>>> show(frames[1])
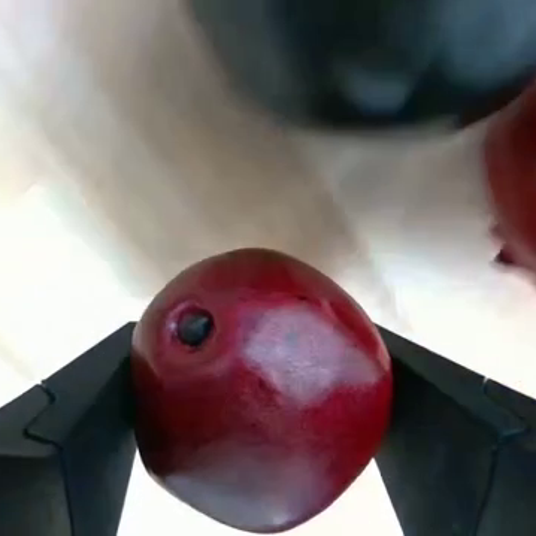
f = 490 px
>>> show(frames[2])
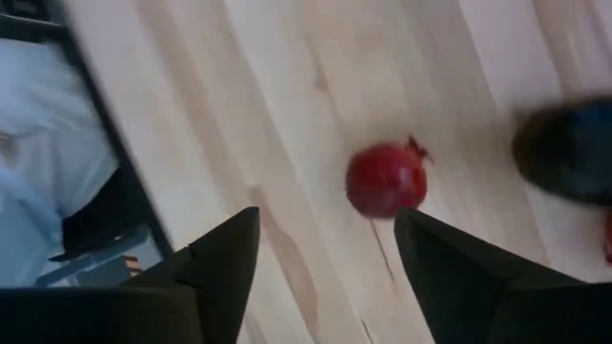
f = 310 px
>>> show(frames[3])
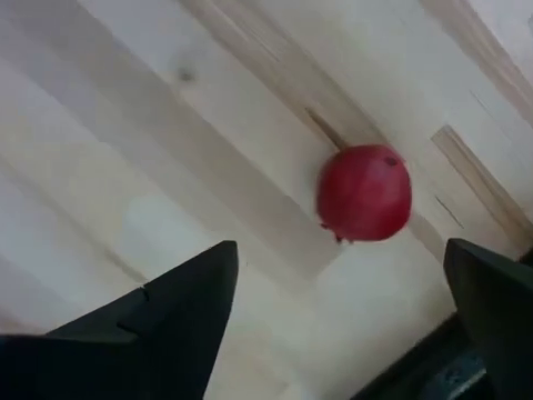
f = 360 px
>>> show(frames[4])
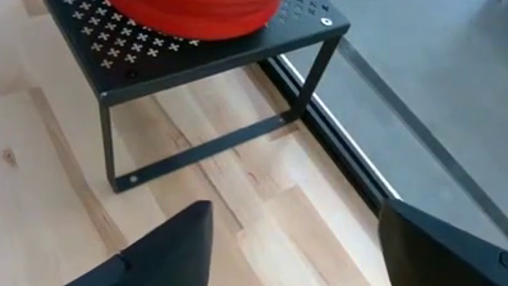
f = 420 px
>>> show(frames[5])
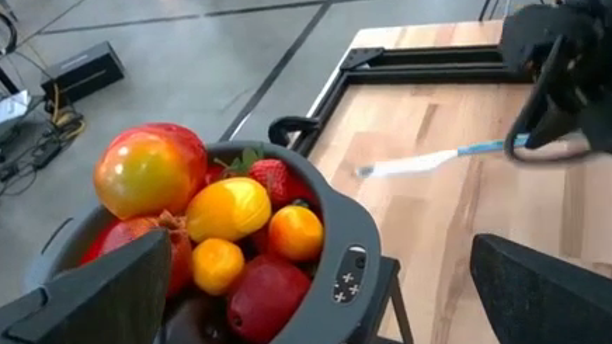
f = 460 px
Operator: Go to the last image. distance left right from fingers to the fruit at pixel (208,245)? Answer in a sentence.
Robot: The off-center distance of the fruit at pixel (208,245) from the gripper centerline is 51 millimeters to the left.
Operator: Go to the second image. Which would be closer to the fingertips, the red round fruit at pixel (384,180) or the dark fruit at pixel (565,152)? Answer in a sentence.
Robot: For the red round fruit at pixel (384,180) versus the dark fruit at pixel (565,152), the item nearer the tool tip is the red round fruit.
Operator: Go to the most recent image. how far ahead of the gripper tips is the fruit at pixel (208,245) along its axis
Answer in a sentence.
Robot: The axial distance from the jaws to the fruit at pixel (208,245) is 127 millimeters.
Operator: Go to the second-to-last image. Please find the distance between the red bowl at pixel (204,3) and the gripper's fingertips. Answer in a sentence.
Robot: The distance from the fingertips to the red bowl at pixel (204,3) is 173 millimeters.
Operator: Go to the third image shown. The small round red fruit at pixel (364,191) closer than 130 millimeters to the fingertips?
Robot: Yes.
